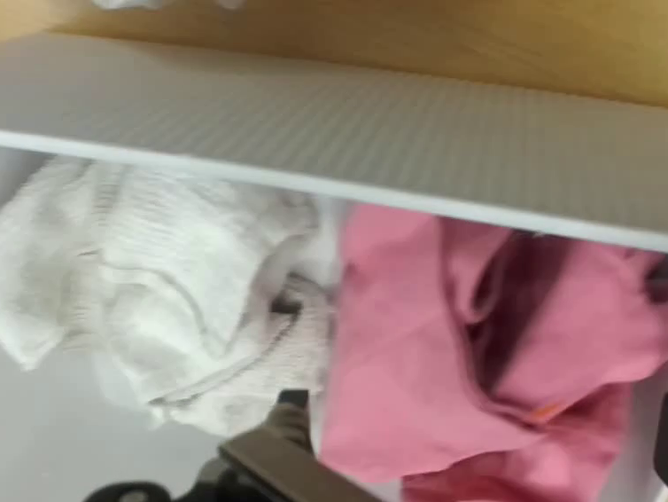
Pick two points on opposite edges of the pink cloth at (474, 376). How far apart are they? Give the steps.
True size ≈ 13.6 cm
Edges: (335, 353), (628, 403)
Size in the image = √((628 − 335)² + (403 − 353)²) = 297 px
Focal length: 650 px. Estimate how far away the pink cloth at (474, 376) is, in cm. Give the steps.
Depth = focal length × true size / size in the image = 650 × 13.6 / 297 = 29.8 cm
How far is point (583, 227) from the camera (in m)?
0.169
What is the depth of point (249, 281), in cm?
31.7
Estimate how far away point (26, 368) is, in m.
0.382
